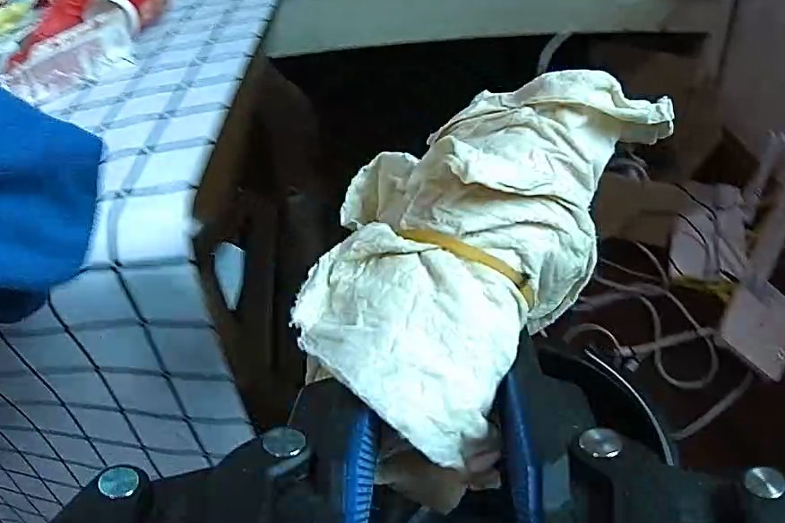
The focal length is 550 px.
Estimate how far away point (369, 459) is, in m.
0.08
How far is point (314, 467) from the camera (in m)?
0.08
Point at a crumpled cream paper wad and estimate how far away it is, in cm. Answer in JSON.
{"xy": [485, 242], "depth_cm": 11.1}
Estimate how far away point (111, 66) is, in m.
0.36
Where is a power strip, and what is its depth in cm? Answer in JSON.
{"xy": [745, 295], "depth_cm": 65.6}
